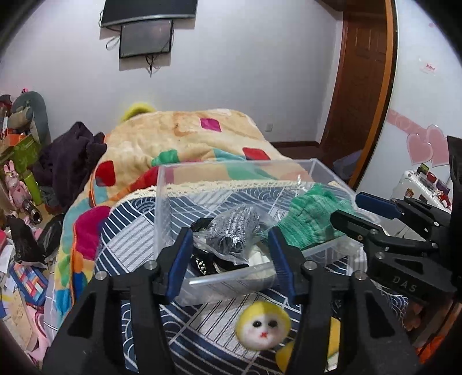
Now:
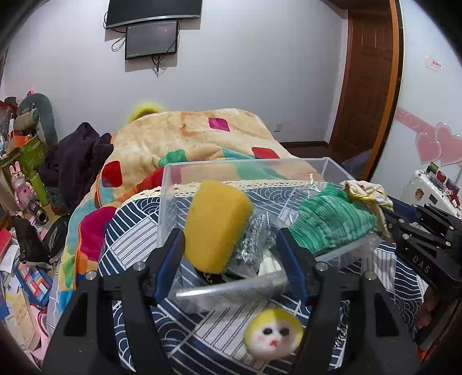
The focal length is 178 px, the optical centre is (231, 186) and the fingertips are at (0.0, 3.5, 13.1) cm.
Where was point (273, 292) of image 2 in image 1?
[262, 286]
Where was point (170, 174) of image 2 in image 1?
[164, 175]
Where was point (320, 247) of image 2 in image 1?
[308, 242]
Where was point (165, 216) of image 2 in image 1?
[160, 215]
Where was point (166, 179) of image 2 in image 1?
[160, 179]
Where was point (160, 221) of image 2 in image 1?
[156, 220]
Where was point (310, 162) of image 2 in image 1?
[298, 163]
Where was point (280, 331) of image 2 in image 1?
[269, 324]
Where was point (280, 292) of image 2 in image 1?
[269, 286]
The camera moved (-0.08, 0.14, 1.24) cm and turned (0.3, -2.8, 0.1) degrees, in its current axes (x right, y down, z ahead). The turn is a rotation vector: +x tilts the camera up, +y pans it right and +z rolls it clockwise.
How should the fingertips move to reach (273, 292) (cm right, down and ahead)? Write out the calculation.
Match in image 1: (262, 286)
Lens distortion: too large to triangulate
Estimated depth ≈ 13.9 cm
Right of the camera ≈ 3.8 cm
Down from the camera ≈ 9.7 cm
From the fingertips = (right, down, depth) − fingertips = (3.8, 9.7, 13.9) − (0.0, 3.5, 13.1) = (3.8, 6.2, 0.8) cm
Between the fingers? no
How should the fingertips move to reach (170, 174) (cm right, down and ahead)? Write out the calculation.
Match in image 1: (164, 175)
Lens distortion: small
Without the rotation = (164, 175) rotated by (-0.3, 2.8, -0.1) degrees = (174, 176)
Shift in x = 174 − 170 = 4 px, too small to triangulate
Estimated depth ≈ 21.1 cm
Right of the camera ≈ -7.5 cm
Down from the camera ≈ -1.5 cm
From the fingertips = (right, down, depth) − fingertips = (-7.5, -1.5, 21.1) − (0.0, 3.5, 13.1) = (-7.5, -5.0, 8.0) cm
Between the fingers? no
